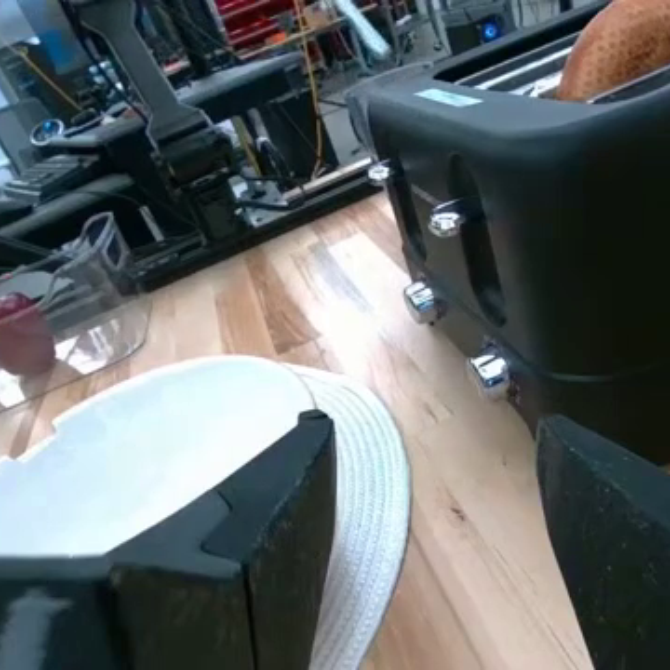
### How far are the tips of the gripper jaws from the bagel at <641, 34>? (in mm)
~262 mm

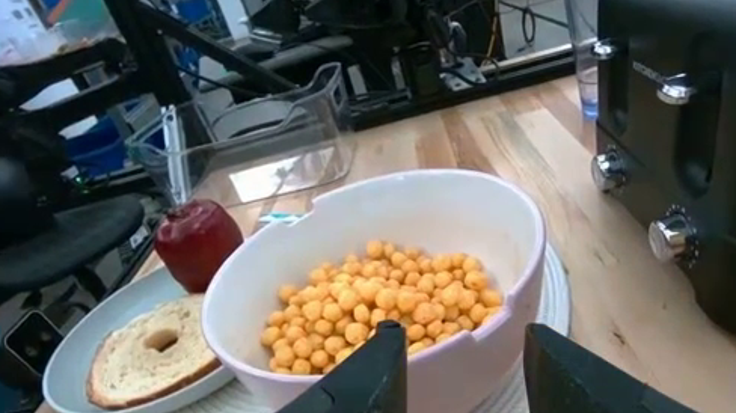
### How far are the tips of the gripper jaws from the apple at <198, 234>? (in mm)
~333 mm

